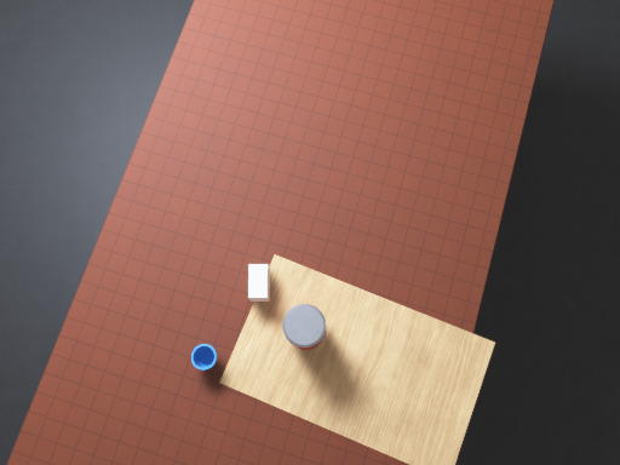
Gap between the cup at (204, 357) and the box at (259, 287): 10.7 cm
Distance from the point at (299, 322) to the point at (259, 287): 12.1 cm
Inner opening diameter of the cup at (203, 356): 3.8 cm
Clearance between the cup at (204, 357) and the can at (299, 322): 13.0 cm
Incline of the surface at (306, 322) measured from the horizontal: 0 deg
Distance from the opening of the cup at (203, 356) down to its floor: 3.4 cm
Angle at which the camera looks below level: 76 deg
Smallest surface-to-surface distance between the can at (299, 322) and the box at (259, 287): 5.1 cm
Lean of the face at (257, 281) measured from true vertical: 90 deg
